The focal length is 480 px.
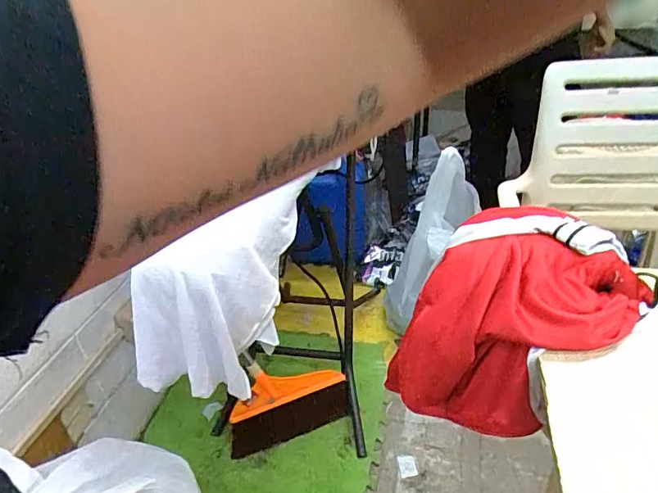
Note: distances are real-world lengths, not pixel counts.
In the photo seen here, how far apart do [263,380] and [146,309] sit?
1.594ft

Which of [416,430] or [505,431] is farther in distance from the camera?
[416,430]

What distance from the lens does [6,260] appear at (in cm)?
13.9

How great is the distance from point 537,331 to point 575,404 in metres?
0.082

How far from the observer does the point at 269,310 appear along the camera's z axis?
2.523ft

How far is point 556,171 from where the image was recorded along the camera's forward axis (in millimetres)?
839

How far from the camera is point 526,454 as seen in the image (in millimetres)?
1095

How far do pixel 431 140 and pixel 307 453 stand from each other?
1584mm

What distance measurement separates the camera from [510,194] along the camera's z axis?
84.6cm

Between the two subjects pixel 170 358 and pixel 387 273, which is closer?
pixel 170 358

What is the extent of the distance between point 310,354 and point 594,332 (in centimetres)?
88.6

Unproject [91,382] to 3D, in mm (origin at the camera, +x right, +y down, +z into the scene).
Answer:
(-512, 292, 1028)

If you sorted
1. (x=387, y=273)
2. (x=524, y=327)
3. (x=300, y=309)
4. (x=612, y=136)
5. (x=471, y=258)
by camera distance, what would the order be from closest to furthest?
(x=524, y=327) < (x=471, y=258) < (x=612, y=136) < (x=300, y=309) < (x=387, y=273)

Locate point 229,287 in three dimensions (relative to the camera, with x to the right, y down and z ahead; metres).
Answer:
(-0.148, 0.061, 0.711)

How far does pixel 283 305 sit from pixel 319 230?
16.54 inches

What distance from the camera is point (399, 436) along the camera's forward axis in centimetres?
115.9

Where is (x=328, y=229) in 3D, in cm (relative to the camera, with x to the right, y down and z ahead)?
(-0.2, -3.9, 112.1)

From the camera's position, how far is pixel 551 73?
2.595 ft

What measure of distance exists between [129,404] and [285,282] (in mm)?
626

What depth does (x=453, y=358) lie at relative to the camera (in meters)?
0.578

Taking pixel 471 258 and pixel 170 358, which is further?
pixel 170 358

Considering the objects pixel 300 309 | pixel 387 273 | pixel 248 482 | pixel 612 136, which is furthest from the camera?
pixel 387 273

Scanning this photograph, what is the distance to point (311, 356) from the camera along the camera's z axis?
1.295 meters
